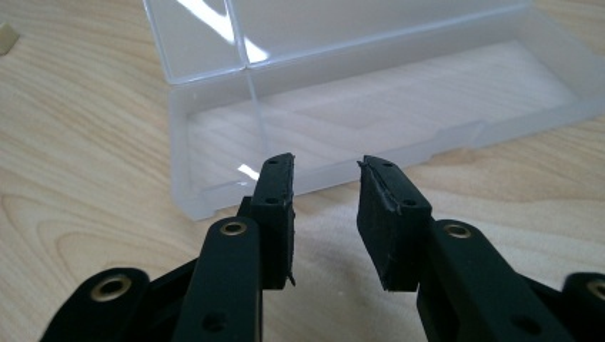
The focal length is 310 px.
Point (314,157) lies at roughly 15.5 cm from the camera.
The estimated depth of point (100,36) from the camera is 22.6 cm.
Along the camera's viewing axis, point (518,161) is 14.6 cm out.
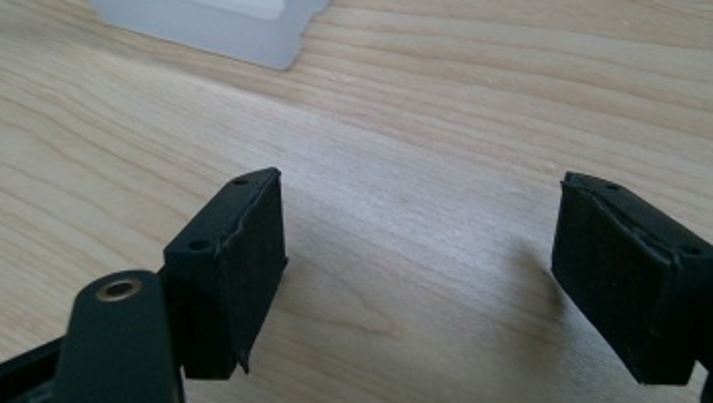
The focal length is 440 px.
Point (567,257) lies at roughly 8.6 cm from the camera.
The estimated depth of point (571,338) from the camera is 10.0 cm.
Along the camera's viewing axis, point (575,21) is 14.4 cm out.
